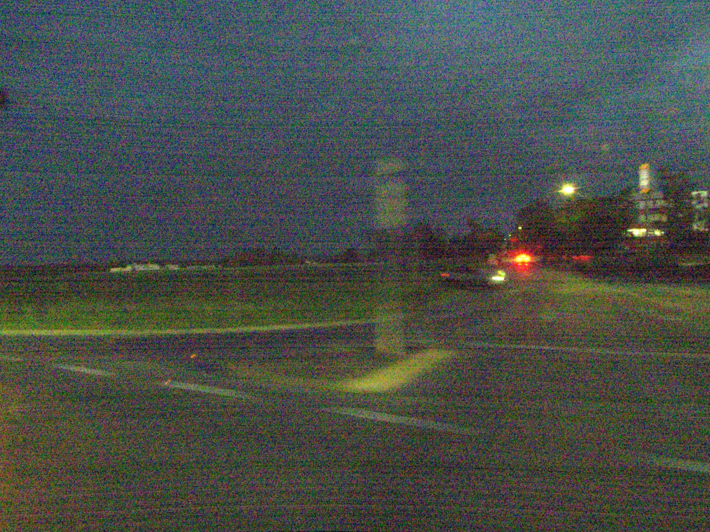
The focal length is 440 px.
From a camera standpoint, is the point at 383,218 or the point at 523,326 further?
the point at 523,326

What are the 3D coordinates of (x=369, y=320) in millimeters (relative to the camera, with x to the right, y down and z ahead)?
(536, 1974, 16460)

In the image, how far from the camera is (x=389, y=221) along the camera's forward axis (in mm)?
8429

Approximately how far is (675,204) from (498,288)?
69.8m

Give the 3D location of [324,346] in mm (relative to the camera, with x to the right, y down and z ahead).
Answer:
(-731, 1800, 10153)

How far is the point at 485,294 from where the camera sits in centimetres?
2920

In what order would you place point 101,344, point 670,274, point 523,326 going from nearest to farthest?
point 101,344 → point 523,326 → point 670,274

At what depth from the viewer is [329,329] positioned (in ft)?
45.9

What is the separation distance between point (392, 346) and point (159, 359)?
4.64 metres

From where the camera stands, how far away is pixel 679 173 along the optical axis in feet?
275

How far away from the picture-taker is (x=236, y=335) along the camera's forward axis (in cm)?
1244

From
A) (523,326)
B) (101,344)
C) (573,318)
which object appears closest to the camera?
(101,344)

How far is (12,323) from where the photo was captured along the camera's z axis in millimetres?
13590

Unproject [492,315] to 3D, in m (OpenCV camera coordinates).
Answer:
(5.38, 1.87, 17.55)

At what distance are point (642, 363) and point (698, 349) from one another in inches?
89.0

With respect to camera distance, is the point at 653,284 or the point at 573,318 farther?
the point at 653,284

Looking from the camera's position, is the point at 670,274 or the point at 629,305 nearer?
the point at 629,305

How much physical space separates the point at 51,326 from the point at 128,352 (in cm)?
565

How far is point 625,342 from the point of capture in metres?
10.4

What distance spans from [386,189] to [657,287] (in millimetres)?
28631

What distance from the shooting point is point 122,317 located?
1432 centimetres

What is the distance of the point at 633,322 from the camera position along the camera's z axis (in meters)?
14.1

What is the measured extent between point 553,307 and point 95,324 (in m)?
18.2
